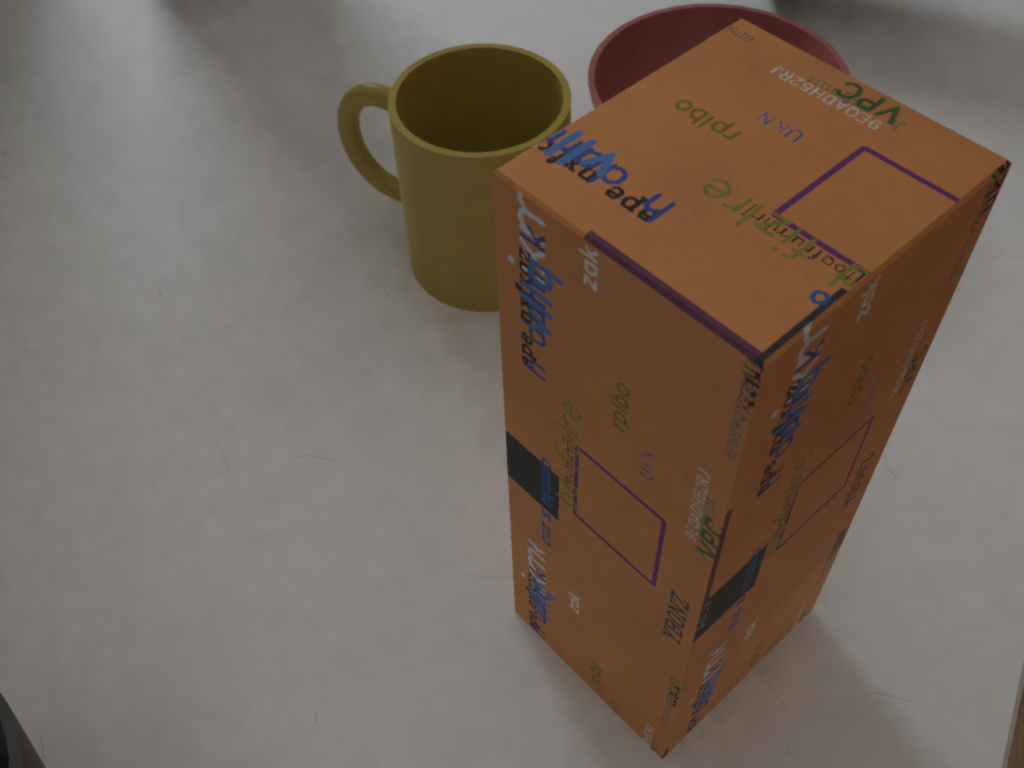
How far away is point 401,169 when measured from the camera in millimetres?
421

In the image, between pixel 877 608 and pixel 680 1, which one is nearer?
pixel 877 608

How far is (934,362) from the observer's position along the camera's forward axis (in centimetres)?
43.5

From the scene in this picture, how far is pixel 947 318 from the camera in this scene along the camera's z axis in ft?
1.48

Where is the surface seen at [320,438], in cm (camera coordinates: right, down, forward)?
(-7.6, 2.2, 42.0)

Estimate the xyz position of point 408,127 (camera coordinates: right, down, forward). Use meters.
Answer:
(-0.043, -0.107, 0.439)

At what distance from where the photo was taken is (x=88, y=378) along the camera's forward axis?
1.450 ft

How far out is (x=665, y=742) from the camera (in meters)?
0.33

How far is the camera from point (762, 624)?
0.32m

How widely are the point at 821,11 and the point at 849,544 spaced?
343mm

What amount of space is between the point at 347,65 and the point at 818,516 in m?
0.40

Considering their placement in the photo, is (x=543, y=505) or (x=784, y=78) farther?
(x=543, y=505)

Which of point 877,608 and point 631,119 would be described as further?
point 877,608

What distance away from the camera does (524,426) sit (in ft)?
0.89

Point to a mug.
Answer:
(450, 183)

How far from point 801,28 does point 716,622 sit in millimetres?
346

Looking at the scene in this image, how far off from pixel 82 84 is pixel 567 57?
0.26 m

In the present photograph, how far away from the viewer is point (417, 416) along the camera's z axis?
1.395ft
